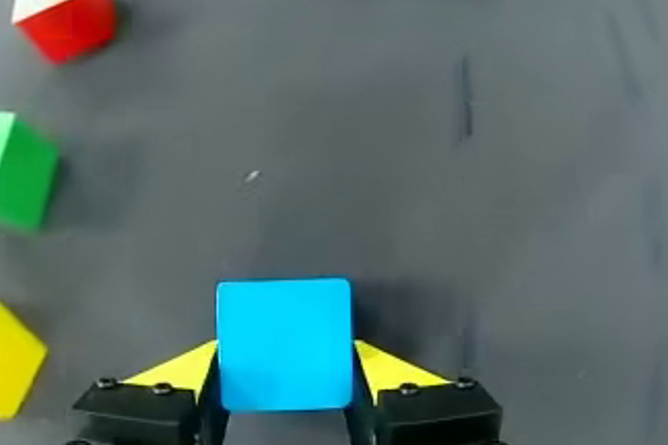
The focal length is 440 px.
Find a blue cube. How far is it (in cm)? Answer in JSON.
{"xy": [281, 328], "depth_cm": 9.1}
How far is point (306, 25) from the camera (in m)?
0.152
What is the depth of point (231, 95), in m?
0.143
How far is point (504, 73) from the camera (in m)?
0.145
